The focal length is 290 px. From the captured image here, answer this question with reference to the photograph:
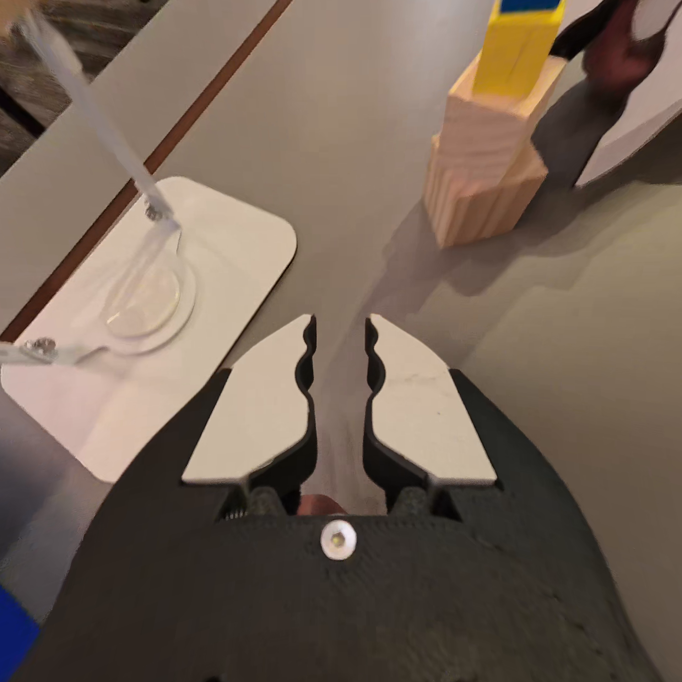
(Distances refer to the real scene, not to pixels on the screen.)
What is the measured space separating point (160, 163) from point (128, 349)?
19.7cm

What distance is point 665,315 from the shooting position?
17.5 centimetres

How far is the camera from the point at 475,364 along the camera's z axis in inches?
7.18

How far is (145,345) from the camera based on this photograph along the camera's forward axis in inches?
8.31

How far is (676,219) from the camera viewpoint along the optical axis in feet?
0.629

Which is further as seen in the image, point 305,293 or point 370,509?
point 305,293

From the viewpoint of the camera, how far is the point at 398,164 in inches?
9.43

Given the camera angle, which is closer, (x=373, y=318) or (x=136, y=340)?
(x=373, y=318)

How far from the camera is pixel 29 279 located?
0.851 feet

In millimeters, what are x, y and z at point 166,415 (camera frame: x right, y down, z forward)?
(-121, 51, 198)

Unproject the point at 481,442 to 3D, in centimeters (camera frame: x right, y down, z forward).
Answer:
(3.4, 2.5, 7.0)

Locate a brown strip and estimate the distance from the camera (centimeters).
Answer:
[206,96], 30.4 centimeters

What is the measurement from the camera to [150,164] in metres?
0.285

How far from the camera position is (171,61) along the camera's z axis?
0.331m

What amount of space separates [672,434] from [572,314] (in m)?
0.080

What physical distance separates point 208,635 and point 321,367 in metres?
0.159

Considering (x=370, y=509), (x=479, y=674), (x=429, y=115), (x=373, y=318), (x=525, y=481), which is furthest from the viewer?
(x=429, y=115)

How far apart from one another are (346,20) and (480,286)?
33.9 cm

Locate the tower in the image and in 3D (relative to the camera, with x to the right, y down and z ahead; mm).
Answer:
(476,206), at (82, -81, 173)
